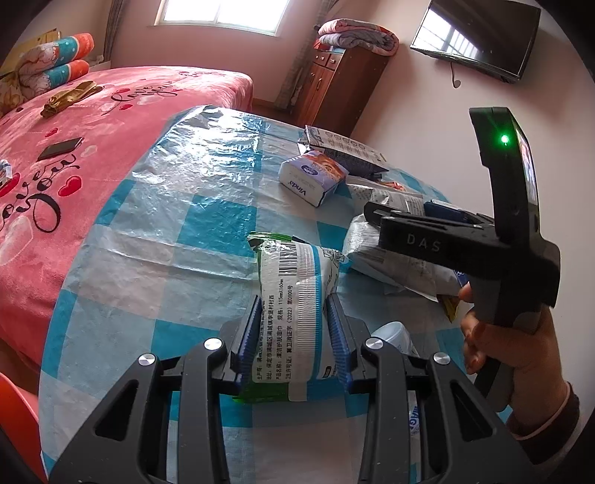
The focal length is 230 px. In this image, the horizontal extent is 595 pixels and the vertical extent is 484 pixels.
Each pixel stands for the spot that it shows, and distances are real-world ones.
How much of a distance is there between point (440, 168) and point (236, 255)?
0.929 metres

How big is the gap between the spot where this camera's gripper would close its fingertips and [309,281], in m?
0.022

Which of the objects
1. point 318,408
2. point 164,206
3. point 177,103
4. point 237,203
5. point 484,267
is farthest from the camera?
point 177,103

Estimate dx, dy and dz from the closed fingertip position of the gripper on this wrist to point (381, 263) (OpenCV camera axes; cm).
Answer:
(6.0, -2.1, 1.8)

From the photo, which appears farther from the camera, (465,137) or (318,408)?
(465,137)

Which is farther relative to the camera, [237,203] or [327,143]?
[327,143]

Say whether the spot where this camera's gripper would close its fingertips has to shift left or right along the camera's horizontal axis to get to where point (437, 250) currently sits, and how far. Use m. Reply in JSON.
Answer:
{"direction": "right", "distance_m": 0.076}

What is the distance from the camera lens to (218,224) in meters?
0.167

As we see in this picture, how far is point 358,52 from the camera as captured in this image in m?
1.034

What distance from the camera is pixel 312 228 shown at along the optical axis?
0.665ft

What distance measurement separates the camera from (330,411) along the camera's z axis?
106 millimetres

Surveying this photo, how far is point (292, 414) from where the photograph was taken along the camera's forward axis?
3.90 inches

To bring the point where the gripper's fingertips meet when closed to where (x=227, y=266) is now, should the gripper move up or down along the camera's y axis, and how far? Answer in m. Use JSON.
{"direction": "up", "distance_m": 0.020}

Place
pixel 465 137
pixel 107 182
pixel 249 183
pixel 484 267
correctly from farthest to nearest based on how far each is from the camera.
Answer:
1. pixel 465 137
2. pixel 107 182
3. pixel 249 183
4. pixel 484 267

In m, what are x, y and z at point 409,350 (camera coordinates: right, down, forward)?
(0.076, 0.070, 0.124)

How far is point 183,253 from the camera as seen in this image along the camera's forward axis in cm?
13.9

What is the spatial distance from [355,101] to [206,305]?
1659mm

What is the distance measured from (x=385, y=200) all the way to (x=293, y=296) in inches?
5.70

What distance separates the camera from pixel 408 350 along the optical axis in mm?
122

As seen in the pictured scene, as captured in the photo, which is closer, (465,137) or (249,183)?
(249,183)

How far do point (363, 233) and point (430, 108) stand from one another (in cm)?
106.5

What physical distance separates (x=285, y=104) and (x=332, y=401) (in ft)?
8.644

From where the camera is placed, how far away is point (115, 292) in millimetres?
102

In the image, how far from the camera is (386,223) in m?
0.121

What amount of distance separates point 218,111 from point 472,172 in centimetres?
81.8

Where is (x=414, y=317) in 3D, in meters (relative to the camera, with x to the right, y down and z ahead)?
(0.108, 0.067, 0.178)

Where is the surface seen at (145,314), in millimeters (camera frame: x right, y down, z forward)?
(-84, 40, 104)
